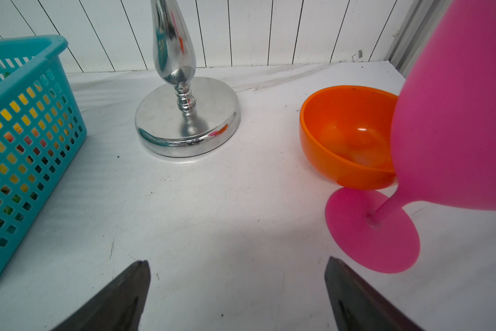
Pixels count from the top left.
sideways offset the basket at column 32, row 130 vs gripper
About 19.9 cm to the left, I think.
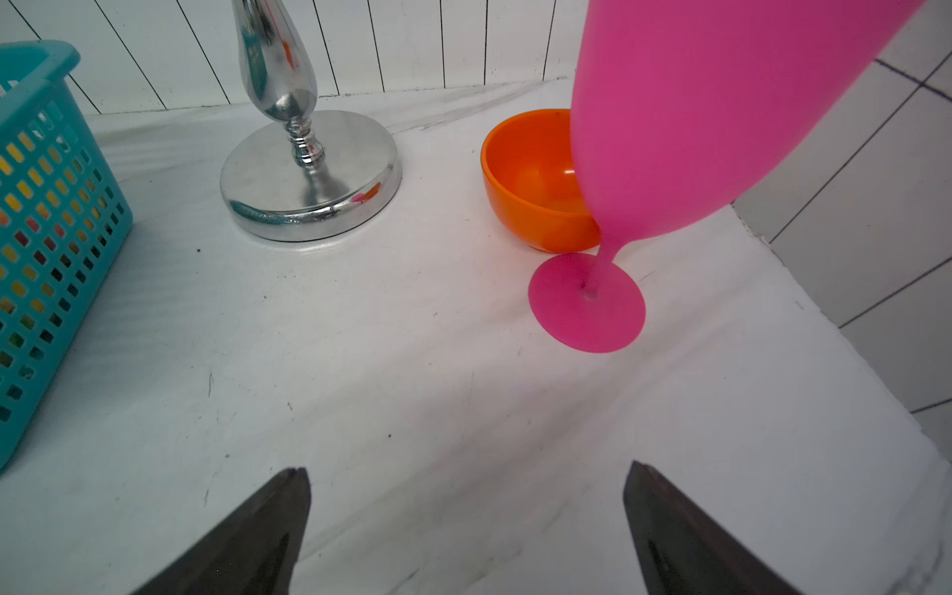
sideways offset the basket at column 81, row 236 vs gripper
About 25.0 cm to the left, I think.
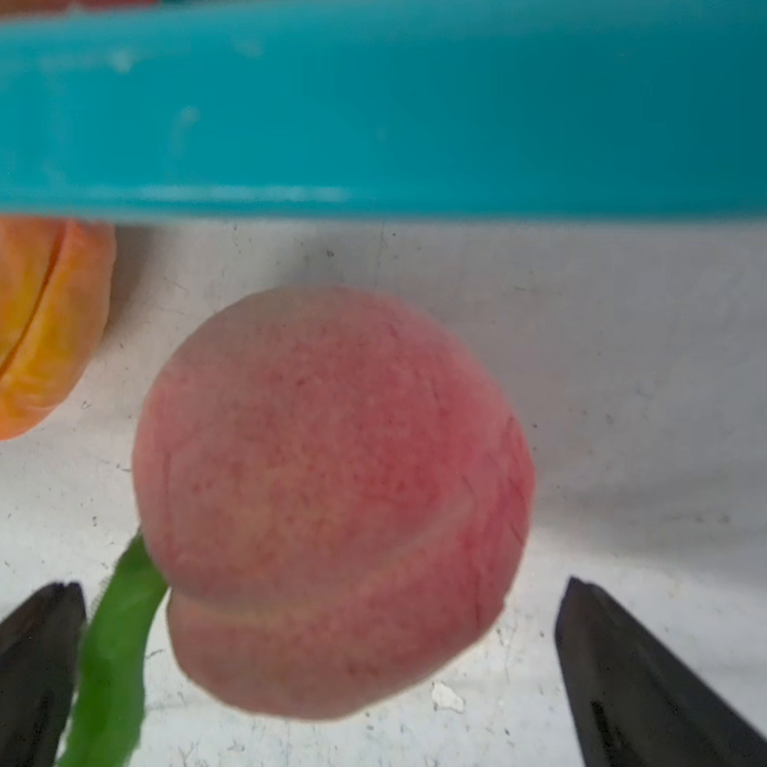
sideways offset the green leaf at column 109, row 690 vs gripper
About 3.6 cm to the left, I think.
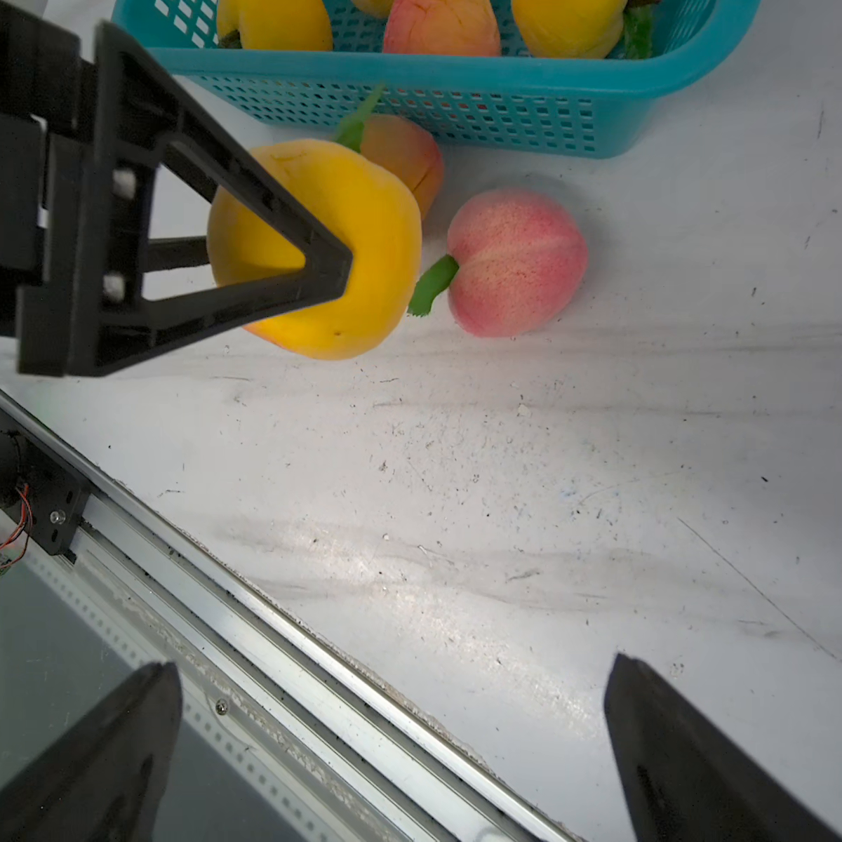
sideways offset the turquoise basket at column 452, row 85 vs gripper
About 2.5 cm to the right, I think.
